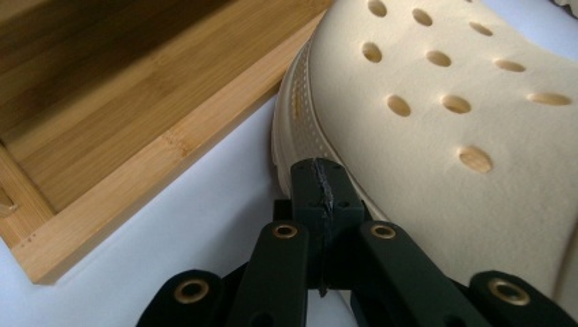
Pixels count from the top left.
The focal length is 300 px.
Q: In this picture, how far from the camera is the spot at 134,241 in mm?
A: ~136 mm
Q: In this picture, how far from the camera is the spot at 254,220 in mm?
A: ~142 mm
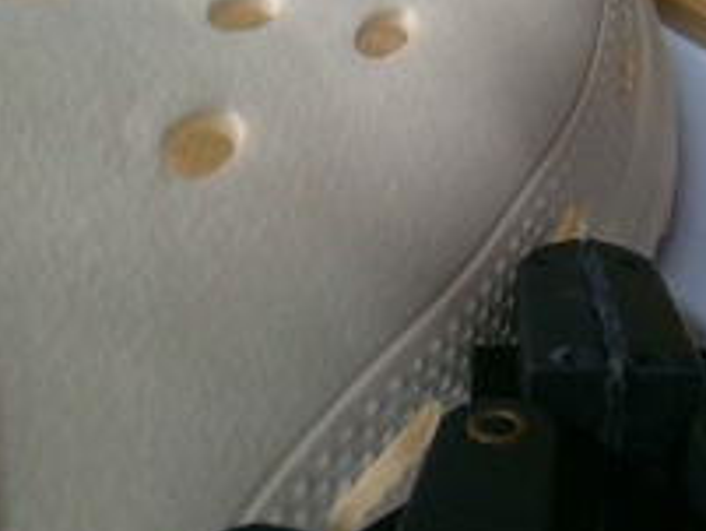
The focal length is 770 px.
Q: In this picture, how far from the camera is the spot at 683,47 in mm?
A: ~153 mm
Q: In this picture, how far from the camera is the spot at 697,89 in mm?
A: ~147 mm
